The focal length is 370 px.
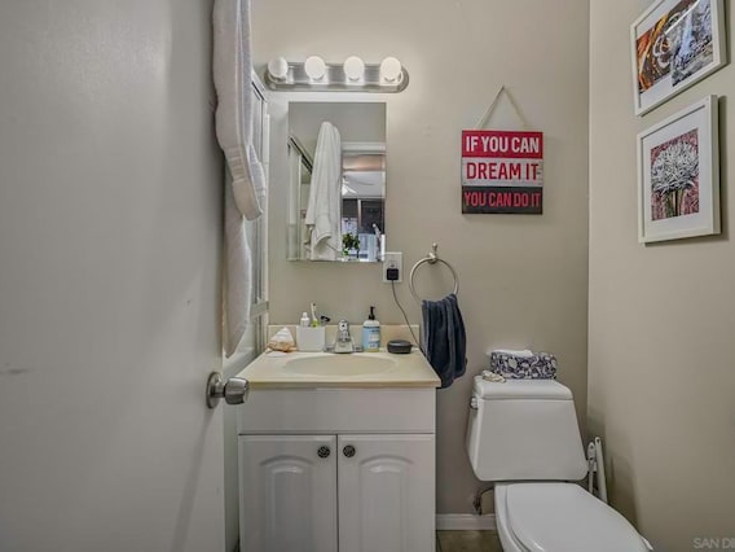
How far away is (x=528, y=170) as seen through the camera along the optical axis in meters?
1.57

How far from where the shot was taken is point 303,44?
5.25ft

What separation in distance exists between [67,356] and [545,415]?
4.61ft

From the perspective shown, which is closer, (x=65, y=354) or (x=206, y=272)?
(x=65, y=354)

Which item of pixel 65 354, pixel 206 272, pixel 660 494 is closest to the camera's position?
pixel 65 354

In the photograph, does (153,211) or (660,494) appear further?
(660,494)

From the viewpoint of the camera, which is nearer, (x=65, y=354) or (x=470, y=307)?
(x=65, y=354)

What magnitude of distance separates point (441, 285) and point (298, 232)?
0.67 metres

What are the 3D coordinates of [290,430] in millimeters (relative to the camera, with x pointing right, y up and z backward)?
(-247, -501, -1208)

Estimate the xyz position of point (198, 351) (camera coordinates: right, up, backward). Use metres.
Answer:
(-0.28, -0.13, -0.63)

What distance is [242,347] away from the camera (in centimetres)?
136

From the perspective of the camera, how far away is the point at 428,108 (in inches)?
62.8

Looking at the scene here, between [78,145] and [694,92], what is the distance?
4.76ft

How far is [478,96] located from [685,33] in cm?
71

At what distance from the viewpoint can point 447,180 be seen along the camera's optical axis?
1604 millimetres

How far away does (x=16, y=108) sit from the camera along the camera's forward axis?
1.02 feet

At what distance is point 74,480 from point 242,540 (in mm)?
1066

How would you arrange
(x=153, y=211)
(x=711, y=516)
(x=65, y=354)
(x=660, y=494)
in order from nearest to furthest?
(x=65, y=354), (x=153, y=211), (x=711, y=516), (x=660, y=494)

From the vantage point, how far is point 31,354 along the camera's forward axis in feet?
1.07

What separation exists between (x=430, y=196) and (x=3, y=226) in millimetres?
1454

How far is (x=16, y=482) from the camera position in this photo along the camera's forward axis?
1.03 feet

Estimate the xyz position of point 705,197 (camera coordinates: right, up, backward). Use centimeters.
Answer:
(92, 21, -97)

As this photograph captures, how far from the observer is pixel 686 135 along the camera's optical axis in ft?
3.41
